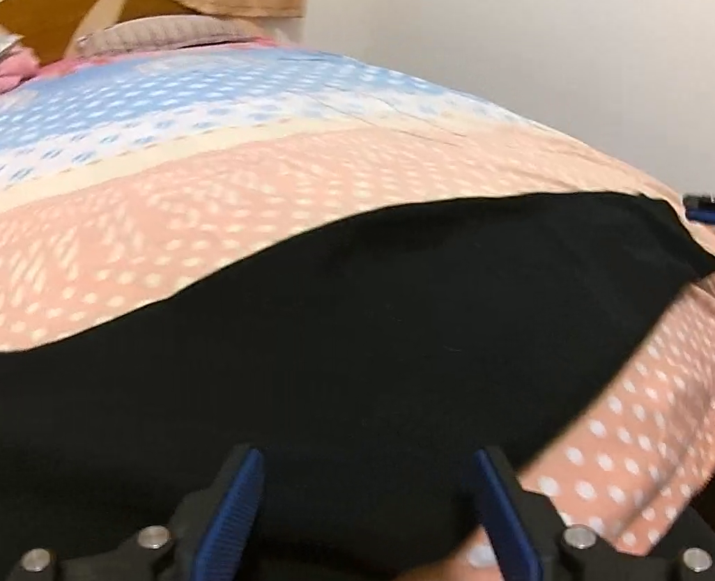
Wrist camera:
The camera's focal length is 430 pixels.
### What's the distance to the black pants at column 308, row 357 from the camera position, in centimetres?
16.9 centimetres.

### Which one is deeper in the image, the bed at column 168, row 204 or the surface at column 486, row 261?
The bed at column 168, row 204 is further.

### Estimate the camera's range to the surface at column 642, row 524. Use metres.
0.201 metres or so.

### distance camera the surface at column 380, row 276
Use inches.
I'd estimate 8.2 inches.

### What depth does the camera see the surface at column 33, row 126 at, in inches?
That's 18.9 inches.

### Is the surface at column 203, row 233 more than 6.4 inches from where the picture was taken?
yes

